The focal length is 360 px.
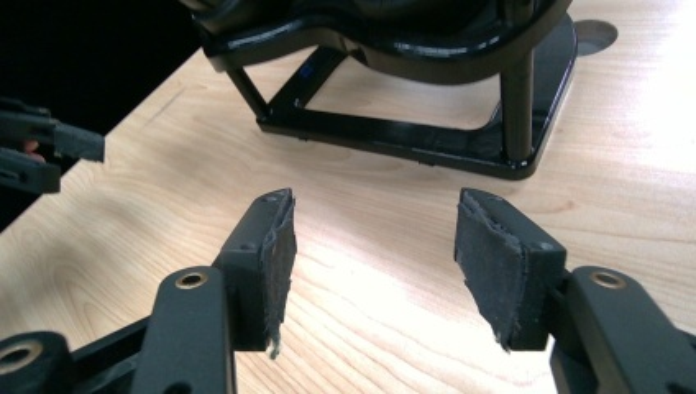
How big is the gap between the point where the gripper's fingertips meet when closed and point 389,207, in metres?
0.15

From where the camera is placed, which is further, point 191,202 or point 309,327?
point 191,202

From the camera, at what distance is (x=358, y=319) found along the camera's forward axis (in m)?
0.22

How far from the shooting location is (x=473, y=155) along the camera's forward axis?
0.796 ft

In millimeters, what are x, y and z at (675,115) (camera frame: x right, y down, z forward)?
(203, -50, 220)

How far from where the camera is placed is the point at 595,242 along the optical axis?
193 millimetres

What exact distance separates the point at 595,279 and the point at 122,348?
8.7 cm

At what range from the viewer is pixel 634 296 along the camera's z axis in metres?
0.06

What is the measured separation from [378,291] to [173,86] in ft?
1.59

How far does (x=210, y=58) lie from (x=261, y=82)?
0.17 m

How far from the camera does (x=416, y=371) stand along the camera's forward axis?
0.19 m

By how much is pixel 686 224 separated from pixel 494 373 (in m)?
0.13

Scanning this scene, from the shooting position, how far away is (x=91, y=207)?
0.42 meters

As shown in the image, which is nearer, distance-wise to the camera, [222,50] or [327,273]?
[327,273]

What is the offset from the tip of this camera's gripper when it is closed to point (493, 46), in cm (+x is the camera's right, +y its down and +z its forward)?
(5.8, -7.5, 5.0)

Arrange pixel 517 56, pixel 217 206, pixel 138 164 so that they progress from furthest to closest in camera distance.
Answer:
1. pixel 138 164
2. pixel 217 206
3. pixel 517 56

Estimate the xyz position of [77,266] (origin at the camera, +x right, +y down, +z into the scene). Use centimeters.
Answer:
(-27.1, 7.1, 35.6)

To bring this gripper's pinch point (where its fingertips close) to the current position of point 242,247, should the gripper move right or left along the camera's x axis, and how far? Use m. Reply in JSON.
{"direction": "left", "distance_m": 0.029}

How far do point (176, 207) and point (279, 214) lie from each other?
0.31m

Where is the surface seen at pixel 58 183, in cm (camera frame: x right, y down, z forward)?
(-21.1, -1.0, 25.8)

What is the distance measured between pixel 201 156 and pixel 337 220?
0.21 metres

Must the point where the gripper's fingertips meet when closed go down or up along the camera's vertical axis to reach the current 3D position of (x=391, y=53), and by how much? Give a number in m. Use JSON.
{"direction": "up", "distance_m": 0.080}

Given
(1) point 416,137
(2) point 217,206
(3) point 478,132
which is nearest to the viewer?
(3) point 478,132

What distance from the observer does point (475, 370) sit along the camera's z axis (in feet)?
0.59

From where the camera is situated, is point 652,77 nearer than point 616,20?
Yes

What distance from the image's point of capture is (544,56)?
274 mm

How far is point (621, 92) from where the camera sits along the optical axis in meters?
0.24
